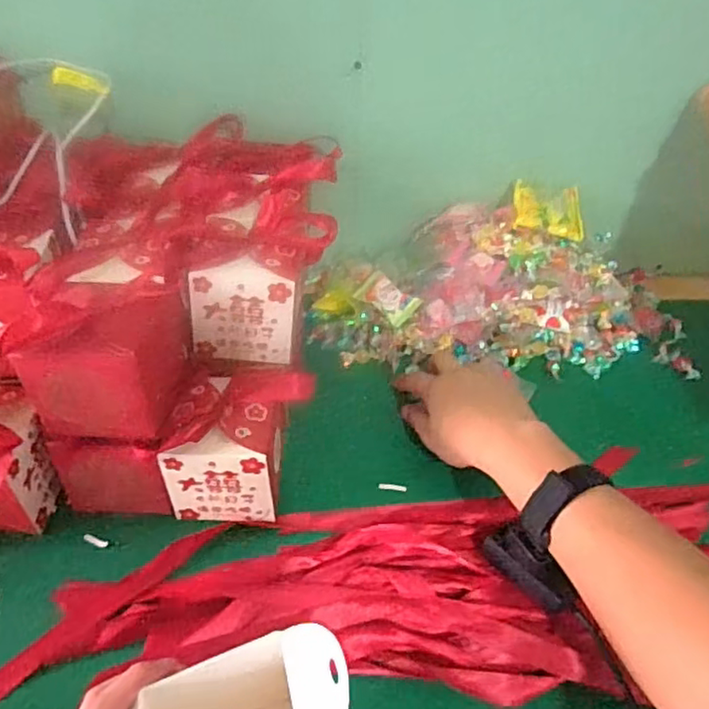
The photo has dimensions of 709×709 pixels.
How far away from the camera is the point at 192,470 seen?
1.551 ft

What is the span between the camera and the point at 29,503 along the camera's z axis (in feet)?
1.59

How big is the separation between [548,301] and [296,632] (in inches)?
17.97

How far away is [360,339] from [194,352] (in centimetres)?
22.0

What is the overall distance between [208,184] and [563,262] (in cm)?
38.5

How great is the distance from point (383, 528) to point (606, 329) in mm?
372

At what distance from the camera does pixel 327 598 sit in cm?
45.9

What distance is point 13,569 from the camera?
480 mm

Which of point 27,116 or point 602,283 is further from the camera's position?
point 602,283

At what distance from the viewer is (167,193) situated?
54.7 cm

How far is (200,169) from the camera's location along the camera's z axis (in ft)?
1.87

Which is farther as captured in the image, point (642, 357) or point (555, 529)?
point (642, 357)

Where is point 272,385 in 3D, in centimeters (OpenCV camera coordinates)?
(-6.5, 2.5, 49.7)

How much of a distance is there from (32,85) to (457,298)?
0.47 meters

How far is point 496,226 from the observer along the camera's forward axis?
2.289ft

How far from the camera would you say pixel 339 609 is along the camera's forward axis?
1.493 ft

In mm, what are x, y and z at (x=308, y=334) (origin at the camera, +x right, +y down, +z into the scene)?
(-52, -23, 702)

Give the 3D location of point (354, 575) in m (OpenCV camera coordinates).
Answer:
(0.000, 0.163, 0.468)

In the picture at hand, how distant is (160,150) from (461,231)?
1.076 ft

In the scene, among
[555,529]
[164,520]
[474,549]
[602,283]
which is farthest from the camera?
[602,283]

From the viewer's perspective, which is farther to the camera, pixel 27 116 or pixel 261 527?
pixel 27 116

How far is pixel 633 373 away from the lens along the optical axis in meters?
0.69

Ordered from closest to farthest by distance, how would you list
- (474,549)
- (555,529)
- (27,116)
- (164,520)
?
(555,529)
(474,549)
(164,520)
(27,116)
